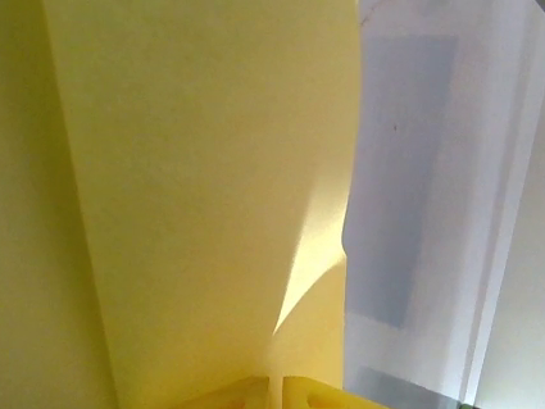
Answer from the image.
Input: Give the depth of the spot at column 281, row 222 relative to the camera.
A: 5.6 cm
B: 9.4 cm
Output: B: 9.4 cm
Input: Is the spot at column 394, row 144 nearer than 7.7 cm to the camera or not?
A: No
B: Yes
Output: A: No
Input: How far into the scene is the spot at column 410, row 273, counting from the camera?
A: 10.1 cm
B: 20.4 cm
Output: B: 20.4 cm
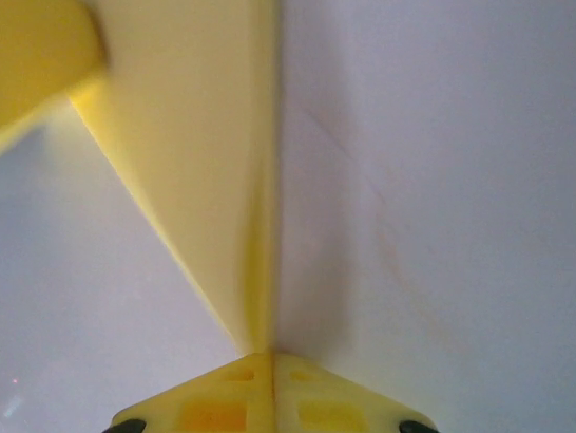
Input: Give the depth of the spot at column 104, row 309 relative to the camera.
A: 20.6 cm
B: 12.5 cm
C: 34.0 cm
Output: B: 12.5 cm
Input: Is the spot at column 27, row 257 nearer than 9 cm to the camera or not?
A: No
B: Yes
Output: A: No
Input: How far into the scene is the spot at column 289, row 371, counting from the camera?
A: 4.2 cm
B: 2.1 cm
C: 8.1 cm
Output: C: 8.1 cm
